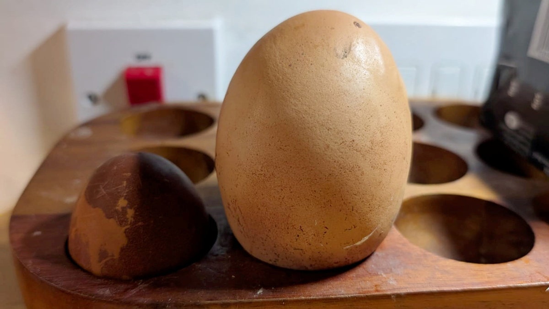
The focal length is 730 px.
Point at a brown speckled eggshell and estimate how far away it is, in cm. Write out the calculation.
Pixel: (314, 142)
Endpoints: (301, 268), (327, 10)
Span in pixels = sqrt((327 - 301)**2 + (268 - 10)**2) = 259 px
Physical span ~ 7.6 cm
Distance = focal length * physical span / span in pixels = 730 * 7.6 / 259 = 21.4 cm
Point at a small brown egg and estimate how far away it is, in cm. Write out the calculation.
Pixel: (137, 219)
Endpoints: (68, 240), (201, 200)
Span in pixels = sqrt((201 - 68)**2 + (240 - 200)**2) = 139 px
Physical span ~ 4.3 cm
Distance = focal length * physical span / span in pixels = 730 * 4.3 / 139 = 22.6 cm
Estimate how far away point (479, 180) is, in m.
0.281
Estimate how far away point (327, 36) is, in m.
0.216
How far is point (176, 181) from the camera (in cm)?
23.4
